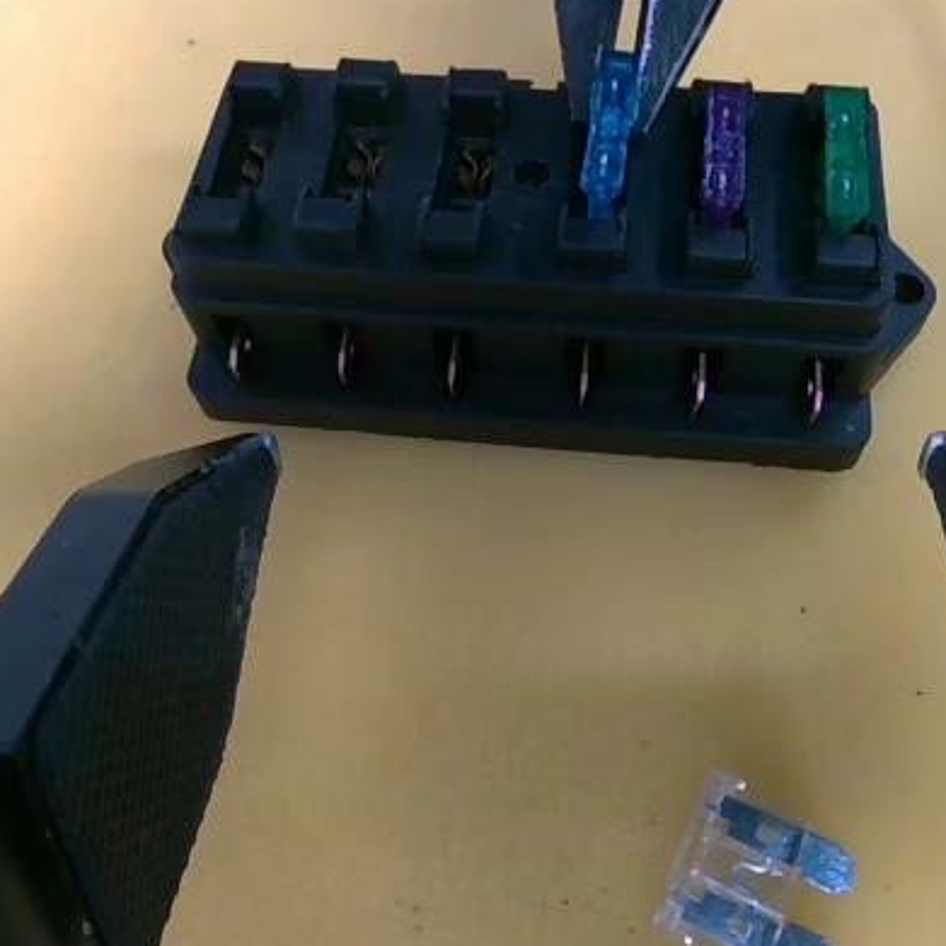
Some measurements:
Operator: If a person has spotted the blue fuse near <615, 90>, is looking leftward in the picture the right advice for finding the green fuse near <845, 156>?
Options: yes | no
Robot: no
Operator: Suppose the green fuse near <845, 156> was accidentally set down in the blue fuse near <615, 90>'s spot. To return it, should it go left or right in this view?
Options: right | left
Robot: right
